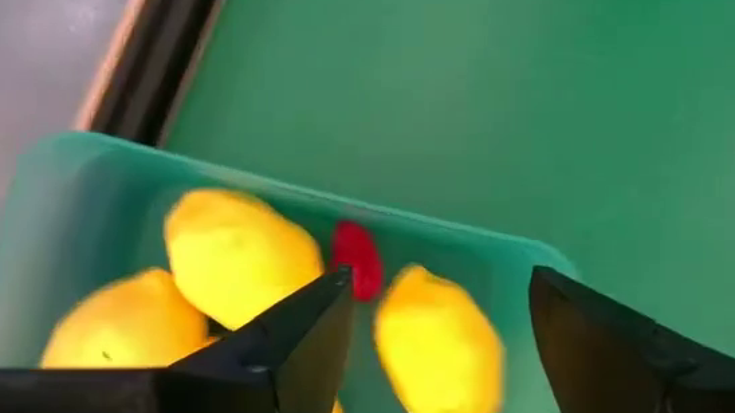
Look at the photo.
Q: Which way to the teal basket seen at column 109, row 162 from the tool tip, left or right?
A: left
Q: Which way to the lemons from the tool tip, left or right?
A: left
Q: How far forward, along the gripper's axis, is the blurred yellow lemon from the tips of the jaws? Give it in m. Number only.
A: 0.038
